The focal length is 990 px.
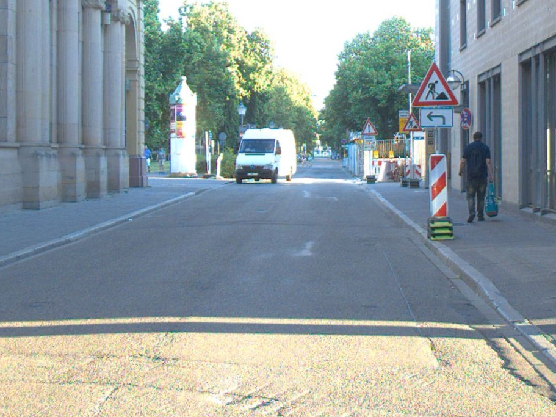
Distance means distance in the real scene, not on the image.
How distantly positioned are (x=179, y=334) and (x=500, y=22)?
57.1ft

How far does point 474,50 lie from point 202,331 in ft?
69.5

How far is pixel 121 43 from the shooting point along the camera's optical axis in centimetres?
3369

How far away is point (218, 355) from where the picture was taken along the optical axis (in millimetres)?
7608

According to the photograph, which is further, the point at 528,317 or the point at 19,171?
the point at 19,171

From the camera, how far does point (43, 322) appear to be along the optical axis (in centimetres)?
934

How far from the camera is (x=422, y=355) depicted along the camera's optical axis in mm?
7712

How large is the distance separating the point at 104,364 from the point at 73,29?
21.5 m

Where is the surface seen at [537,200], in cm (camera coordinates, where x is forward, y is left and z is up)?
(2009, -536, 15)

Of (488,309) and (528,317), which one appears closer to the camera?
(528,317)

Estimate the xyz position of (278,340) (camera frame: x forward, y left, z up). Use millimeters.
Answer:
(8163, -10, -1032)

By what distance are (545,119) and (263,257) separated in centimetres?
791

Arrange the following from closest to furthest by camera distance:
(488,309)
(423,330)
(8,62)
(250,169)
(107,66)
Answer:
(423,330)
(488,309)
(8,62)
(107,66)
(250,169)

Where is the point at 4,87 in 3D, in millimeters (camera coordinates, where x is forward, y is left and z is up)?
(23537, 6417, 2715)

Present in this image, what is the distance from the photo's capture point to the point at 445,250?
14.8 meters

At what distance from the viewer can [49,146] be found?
25.1 meters

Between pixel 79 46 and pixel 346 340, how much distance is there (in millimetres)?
21246

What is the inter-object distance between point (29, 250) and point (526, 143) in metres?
11.1

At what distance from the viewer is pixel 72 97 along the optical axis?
2772 centimetres

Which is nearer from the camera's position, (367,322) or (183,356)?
(183,356)

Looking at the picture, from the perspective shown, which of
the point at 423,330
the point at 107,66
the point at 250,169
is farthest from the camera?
the point at 250,169

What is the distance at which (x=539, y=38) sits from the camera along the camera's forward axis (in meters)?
19.4

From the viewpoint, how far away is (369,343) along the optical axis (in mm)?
8079
